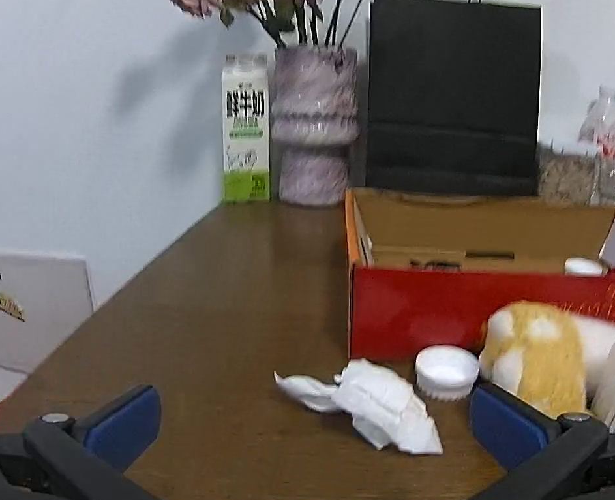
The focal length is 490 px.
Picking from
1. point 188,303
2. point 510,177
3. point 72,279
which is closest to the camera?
point 188,303

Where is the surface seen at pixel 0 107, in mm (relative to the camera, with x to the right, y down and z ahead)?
(-674, -319, 886)

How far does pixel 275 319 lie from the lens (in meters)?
0.395

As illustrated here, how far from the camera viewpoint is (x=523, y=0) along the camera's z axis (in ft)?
2.257

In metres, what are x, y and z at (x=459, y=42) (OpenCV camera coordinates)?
(0.218, -0.302, 0.637)

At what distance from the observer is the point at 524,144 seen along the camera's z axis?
658 mm

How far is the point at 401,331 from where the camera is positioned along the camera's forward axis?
31.5 centimetres

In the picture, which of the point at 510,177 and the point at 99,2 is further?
the point at 99,2

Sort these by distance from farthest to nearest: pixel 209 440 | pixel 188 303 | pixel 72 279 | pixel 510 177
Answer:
pixel 72 279, pixel 510 177, pixel 188 303, pixel 209 440

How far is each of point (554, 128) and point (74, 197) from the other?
933mm

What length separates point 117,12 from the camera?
79.3 cm

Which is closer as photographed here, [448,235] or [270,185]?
[448,235]

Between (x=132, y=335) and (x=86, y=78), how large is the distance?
2.265 feet

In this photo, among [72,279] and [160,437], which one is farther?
[72,279]

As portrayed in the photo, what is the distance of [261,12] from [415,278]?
540 millimetres

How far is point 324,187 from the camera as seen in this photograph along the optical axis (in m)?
0.736

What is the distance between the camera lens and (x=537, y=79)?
24.53 inches

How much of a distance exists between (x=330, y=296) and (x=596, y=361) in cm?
24.2

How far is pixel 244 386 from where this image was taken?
30.5 cm

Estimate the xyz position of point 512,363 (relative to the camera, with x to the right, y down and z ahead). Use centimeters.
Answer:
(10.7, 5.8, 23.2)

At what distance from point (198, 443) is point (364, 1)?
28.38 inches

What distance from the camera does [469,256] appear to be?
523mm

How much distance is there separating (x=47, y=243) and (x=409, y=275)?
3.041 feet
